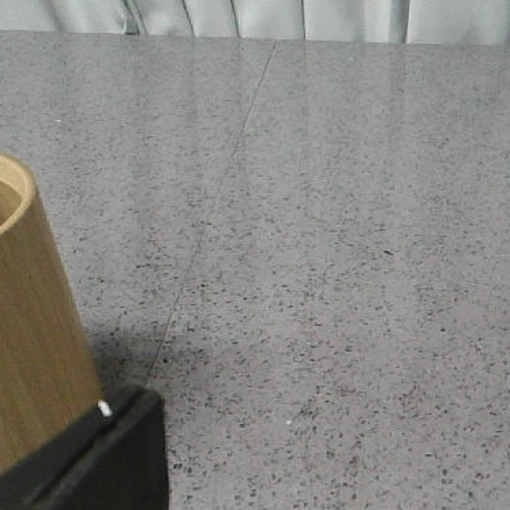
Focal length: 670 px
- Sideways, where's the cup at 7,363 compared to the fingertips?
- left: 13.3 centimetres
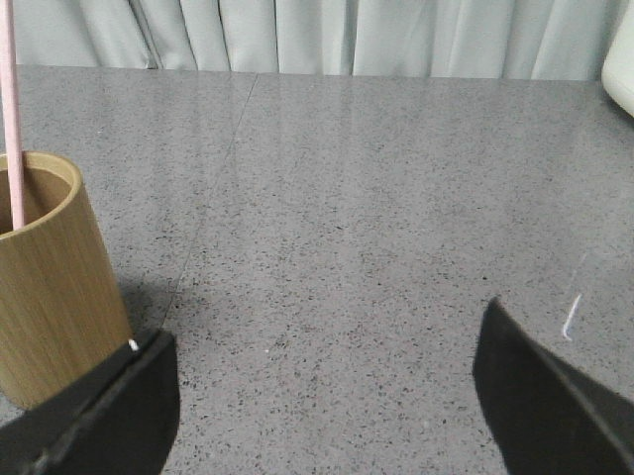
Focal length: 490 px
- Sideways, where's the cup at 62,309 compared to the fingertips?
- left: 13.2 centimetres
